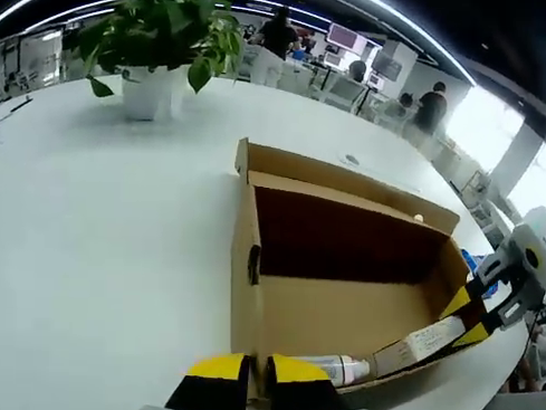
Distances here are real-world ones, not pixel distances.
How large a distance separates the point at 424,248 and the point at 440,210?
3.15 inches

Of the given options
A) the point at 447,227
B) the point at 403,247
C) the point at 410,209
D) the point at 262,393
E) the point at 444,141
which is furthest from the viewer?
the point at 444,141

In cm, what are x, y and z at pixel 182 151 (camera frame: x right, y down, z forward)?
(-14.9, -9.4, 37.0)

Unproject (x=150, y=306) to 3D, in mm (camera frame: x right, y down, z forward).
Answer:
(-108, 86, 173)

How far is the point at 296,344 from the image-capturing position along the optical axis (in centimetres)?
18.1

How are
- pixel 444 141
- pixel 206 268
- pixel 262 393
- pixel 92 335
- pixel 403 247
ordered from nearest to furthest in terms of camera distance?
pixel 262 393 < pixel 92 335 < pixel 206 268 < pixel 403 247 < pixel 444 141

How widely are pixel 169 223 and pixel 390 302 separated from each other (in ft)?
0.942

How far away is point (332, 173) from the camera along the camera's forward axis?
1.184 feet

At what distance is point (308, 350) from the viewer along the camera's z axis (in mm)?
178

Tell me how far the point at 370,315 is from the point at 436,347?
91 millimetres

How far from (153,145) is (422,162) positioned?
1059 millimetres

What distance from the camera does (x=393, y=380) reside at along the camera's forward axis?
177 mm

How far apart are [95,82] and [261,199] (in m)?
0.506

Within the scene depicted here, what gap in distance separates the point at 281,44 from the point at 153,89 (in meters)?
2.425

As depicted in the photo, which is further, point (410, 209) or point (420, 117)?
point (420, 117)

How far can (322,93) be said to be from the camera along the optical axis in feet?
8.186

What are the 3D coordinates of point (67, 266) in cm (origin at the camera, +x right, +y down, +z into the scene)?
(-20.9, 5.2, 16.6)

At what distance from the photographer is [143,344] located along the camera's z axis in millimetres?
145

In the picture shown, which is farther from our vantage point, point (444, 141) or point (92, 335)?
point (444, 141)

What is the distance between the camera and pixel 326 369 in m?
0.148

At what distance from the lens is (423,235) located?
0.247m

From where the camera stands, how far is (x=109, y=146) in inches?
13.09

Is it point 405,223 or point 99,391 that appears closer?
point 99,391
